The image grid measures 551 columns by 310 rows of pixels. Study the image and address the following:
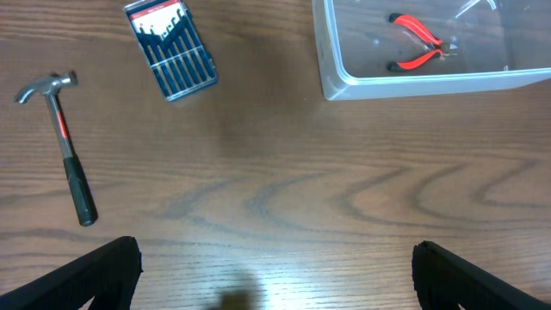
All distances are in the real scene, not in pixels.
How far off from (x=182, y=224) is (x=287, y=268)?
138mm

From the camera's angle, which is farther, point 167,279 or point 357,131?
point 357,131

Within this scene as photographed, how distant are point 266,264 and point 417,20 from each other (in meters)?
0.397

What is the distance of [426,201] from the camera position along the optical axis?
371mm

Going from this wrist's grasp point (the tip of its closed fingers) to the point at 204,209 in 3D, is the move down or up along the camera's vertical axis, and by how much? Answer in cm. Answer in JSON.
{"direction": "down", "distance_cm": 3.2}

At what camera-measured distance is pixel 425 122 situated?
384 mm

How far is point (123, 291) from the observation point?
86mm

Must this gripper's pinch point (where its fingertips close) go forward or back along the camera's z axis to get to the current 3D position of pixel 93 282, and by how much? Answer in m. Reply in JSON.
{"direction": "back", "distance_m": 0.022}

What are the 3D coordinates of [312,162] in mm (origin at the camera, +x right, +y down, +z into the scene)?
(44, 9, 360)

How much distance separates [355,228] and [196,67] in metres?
0.286

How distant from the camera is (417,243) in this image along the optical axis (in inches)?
14.30

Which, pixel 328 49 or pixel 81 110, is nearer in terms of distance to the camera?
pixel 328 49

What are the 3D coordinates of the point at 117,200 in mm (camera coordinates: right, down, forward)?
(-190, 53, 329)

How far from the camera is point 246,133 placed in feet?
1.165

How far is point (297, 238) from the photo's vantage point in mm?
347

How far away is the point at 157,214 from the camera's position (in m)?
0.332

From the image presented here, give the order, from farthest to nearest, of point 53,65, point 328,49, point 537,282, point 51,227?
point 537,282 → point 53,65 → point 51,227 → point 328,49

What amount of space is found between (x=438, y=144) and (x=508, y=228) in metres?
0.150

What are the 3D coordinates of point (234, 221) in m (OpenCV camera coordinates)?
(-0.052, 0.081, 0.341)

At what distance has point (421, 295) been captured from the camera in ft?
0.294

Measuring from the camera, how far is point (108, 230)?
0.324 meters

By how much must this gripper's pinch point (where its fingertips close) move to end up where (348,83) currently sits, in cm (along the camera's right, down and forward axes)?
(7.2, -10.6, 18.6)

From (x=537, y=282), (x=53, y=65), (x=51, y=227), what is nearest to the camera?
(x=51, y=227)

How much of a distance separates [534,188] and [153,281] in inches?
20.54

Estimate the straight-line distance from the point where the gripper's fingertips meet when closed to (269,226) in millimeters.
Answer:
256

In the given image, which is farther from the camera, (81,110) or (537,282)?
(537,282)

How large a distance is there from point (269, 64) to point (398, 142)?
201 mm
